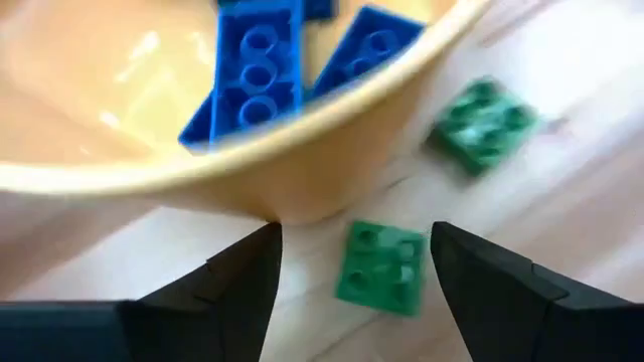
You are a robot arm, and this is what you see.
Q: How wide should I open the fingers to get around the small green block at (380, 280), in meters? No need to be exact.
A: It's about 0.03 meters across.
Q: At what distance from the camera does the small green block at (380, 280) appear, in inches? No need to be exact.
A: 5 inches, roughly.
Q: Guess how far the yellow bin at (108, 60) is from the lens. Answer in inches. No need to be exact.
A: 7 inches, roughly.
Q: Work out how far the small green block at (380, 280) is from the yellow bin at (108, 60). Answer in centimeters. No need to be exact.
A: It comes to 19 centimeters.
